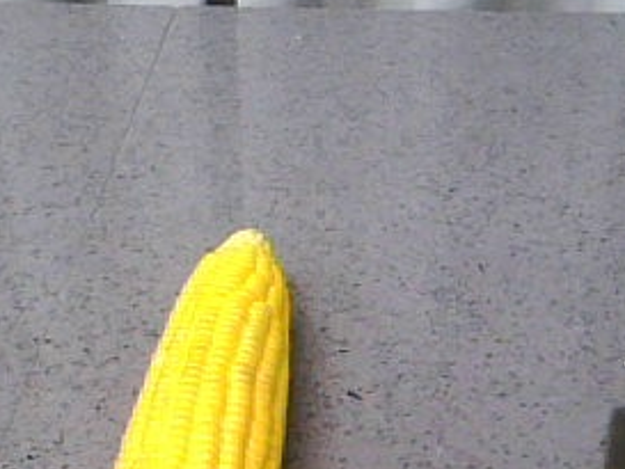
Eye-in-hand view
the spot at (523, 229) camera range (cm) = 50.4
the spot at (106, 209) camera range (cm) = 51.8
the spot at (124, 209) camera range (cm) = 51.8
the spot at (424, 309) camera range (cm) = 45.8
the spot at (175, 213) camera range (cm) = 51.6
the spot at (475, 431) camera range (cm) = 40.2
